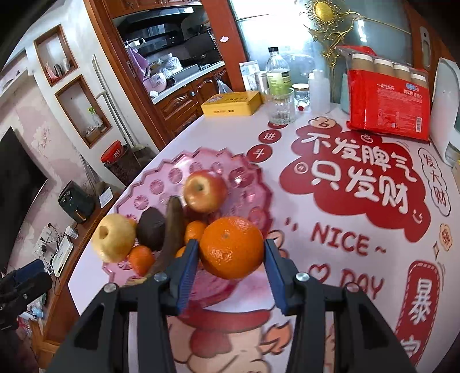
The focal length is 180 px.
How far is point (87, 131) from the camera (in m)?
1.031
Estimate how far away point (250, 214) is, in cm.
22.6
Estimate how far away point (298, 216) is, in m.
0.252
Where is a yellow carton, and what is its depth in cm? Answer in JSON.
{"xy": [237, 102], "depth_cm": 47.3}
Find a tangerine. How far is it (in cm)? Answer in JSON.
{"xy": [232, 242], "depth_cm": 10.4}
